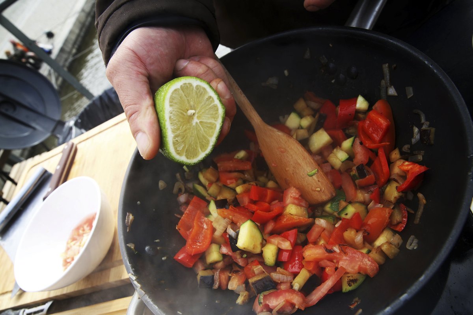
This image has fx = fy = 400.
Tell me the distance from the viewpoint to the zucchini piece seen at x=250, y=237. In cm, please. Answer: Roughly 35.0 cm.
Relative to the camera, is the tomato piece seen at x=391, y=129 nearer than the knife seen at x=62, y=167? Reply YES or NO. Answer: YES
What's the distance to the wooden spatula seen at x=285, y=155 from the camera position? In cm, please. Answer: Somewhere near 39.0 cm.
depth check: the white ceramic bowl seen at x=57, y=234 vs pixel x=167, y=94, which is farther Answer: The white ceramic bowl seen at x=57, y=234 is the more distant one.
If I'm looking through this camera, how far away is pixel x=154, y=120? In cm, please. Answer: Roughly 31.6 cm.
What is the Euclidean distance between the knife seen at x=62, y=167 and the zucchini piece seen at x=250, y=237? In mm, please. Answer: ~346 mm
